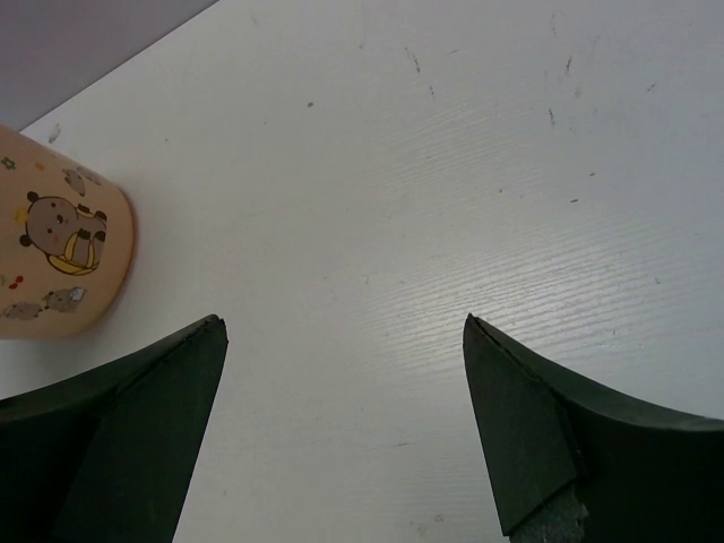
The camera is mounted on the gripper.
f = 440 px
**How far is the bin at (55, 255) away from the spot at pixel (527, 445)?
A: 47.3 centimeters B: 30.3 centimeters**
A

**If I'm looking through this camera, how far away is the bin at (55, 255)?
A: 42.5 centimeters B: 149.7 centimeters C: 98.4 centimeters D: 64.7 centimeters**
A

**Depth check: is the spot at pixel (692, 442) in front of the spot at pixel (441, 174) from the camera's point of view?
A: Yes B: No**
A

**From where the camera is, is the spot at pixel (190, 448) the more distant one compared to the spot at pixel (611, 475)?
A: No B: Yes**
B

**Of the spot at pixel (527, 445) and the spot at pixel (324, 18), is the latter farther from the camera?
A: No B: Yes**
B

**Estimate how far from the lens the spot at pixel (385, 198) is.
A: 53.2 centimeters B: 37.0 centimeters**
B

